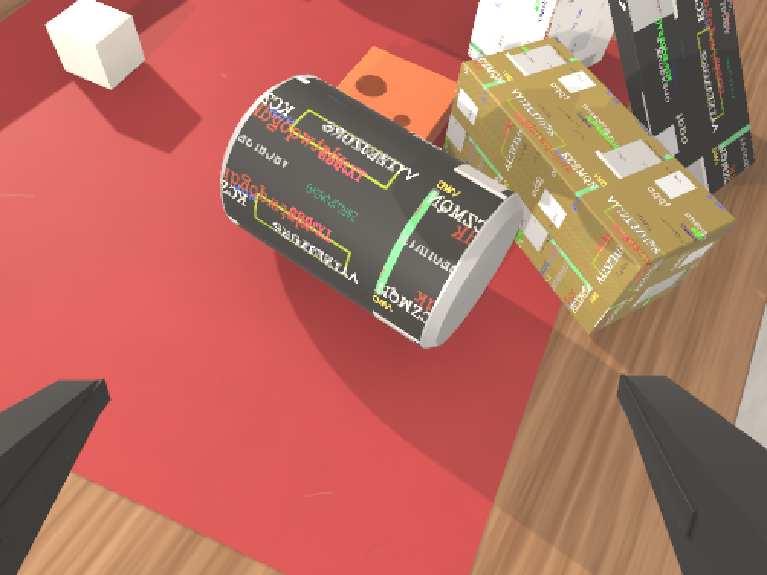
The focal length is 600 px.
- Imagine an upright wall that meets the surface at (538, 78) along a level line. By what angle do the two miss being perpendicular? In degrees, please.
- approx. 0°
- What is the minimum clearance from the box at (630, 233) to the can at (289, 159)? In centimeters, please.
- approx. 1.8 centimetres
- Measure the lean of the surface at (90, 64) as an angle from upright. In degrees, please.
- approx. 0°
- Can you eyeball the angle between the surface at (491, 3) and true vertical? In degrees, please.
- approx. 0°
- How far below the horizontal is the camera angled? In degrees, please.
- approx. 57°
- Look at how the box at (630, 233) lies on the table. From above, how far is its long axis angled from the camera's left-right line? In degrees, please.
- approx. 61°
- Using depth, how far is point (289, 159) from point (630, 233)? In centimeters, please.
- approx. 13.9 centimetres
